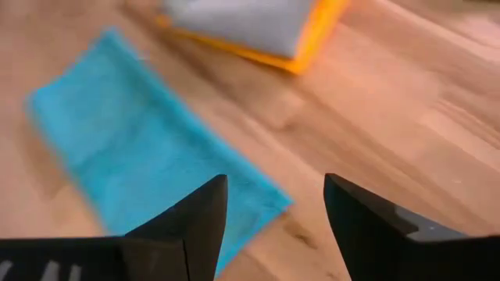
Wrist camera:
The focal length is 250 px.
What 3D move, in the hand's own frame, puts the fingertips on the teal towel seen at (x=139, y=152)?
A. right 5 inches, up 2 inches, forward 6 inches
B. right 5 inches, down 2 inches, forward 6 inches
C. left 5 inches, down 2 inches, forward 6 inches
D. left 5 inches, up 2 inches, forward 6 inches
C. left 5 inches, down 2 inches, forward 6 inches

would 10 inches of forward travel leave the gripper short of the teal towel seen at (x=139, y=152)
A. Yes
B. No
B. No

